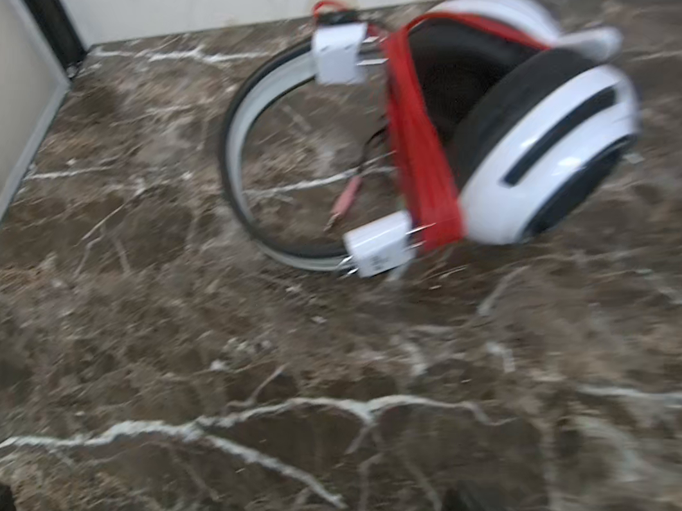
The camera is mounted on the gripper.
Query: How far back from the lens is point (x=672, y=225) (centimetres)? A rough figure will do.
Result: 31cm
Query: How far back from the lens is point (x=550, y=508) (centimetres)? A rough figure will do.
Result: 23cm
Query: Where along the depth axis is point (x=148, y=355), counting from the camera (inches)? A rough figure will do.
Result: 10in
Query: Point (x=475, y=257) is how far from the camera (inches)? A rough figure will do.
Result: 12in
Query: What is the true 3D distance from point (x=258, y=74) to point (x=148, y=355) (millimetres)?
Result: 203mm
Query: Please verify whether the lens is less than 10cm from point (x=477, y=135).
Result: No
